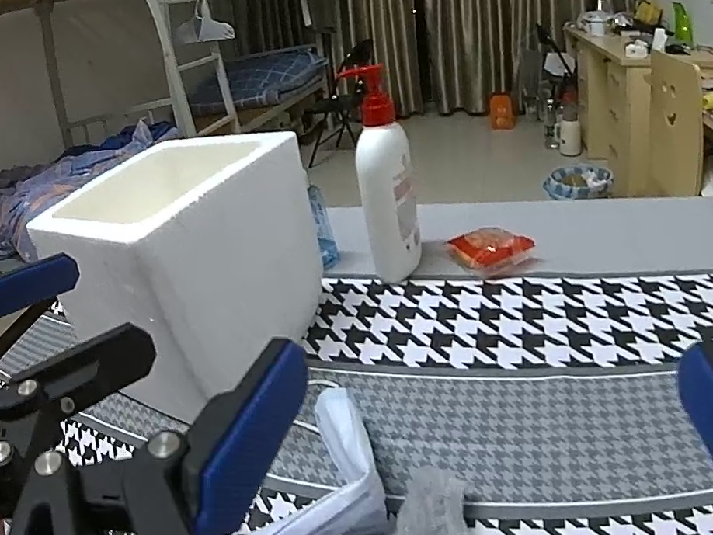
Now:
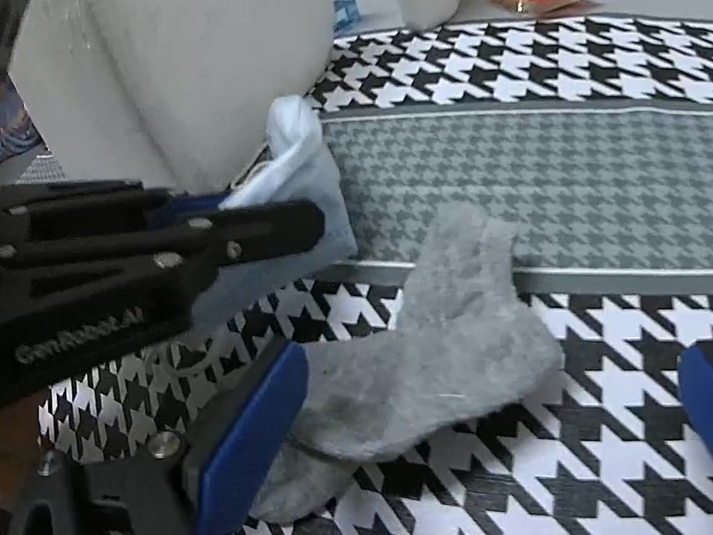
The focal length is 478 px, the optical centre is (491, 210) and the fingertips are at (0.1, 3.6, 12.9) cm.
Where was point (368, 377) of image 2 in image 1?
out of view
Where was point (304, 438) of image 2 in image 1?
out of view
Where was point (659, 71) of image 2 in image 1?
[576, 336]
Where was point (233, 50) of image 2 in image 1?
[251, 314]
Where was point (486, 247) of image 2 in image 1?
[448, 498]
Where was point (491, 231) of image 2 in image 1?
[450, 487]
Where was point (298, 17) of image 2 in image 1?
[297, 277]
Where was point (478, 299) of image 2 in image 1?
[444, 528]
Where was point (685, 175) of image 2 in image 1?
[582, 434]
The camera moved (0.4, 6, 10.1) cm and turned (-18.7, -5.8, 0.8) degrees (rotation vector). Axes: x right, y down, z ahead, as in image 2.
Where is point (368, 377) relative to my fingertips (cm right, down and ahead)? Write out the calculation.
Same point in image 1: out of view, so can't triangulate
Estimated depth ~ 13.3 cm
Right of the camera ~ -3.7 cm
Down from the camera ~ 5.0 cm
From the fingertips = (right, down, depth) - fingertips = (-3.7, 5.0, 13.3) - (0.1, 3.6, 12.9) = (-3.8, 1.4, 0.4) cm
Between the fingers? maybe
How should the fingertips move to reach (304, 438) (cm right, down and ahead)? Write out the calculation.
Same point in image 1: out of view, so can't triangulate
Estimated depth ~ 11.1 cm
Right of the camera ~ -5.1 cm
Down from the camera ~ 6.1 cm
From the fingertips = (right, down, depth) - fingertips = (-5.1, 6.1, 11.1) - (0.1, 3.6, 12.9) = (-5.2, 2.5, -1.8) cm
Between the fingers? no
